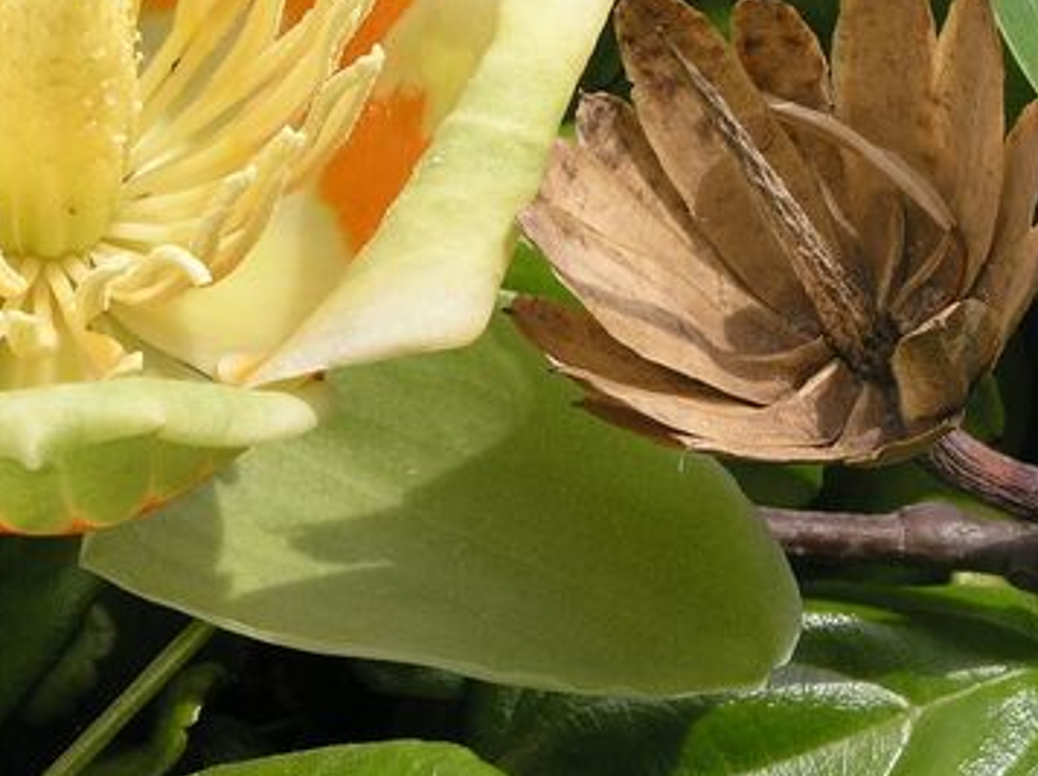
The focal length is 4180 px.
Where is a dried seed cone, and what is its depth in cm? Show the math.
Pixel: (795, 222)
Endpoints: (568, 373), (998, 88)
Span in pixels = sqrt((998 - 568)^2 + (373 - 88)^2) = 516 px
Actual span ≈ 2.7 cm
Distance = focal length * actual span / span in pixels = 4180 * 2.7 / 516 = 21.9 cm
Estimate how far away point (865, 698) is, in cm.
23.4
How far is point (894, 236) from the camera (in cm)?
22.0
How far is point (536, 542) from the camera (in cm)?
22.5
